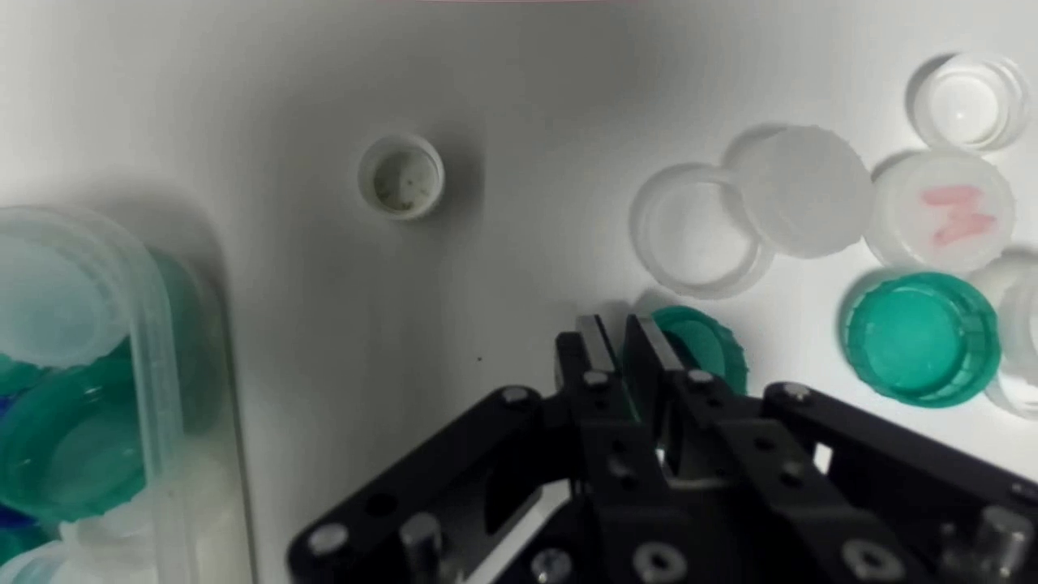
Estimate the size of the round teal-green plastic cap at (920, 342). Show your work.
Actual size ≈ 4.1 cm
Opposite edges: (911, 274), (929, 407)
Size in the image = sqrt((929 - 911)^2 + (407 - 274)^2) = 134 px
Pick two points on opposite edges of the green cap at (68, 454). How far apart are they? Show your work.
Actual size ≈ 3.9 cm
Opposite edges: (60, 372), (75, 519)
Size in the image = sqrt((75 - 60)^2 + (519 - 372)^2) = 148 px
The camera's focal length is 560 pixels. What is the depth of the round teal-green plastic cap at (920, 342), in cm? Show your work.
Depth = focal length * actual size / size in the image = 560 * 4.1 / 134 = 17.1 cm
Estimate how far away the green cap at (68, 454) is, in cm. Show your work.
Depth = focal length * actual size / size in the image = 560 * 3.9 / 148 = 14.8 cm
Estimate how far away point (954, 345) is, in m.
0.17
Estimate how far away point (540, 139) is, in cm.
18.1
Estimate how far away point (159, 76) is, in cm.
18.6
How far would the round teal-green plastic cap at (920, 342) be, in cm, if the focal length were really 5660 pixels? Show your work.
Depth = focal length * actual size / size in the image = 5660 * 4.1 / 134 = 173.2 cm
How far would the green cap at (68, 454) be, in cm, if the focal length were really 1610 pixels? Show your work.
Depth = focal length * actual size / size in the image = 1610 * 3.9 / 148 = 42.4 cm
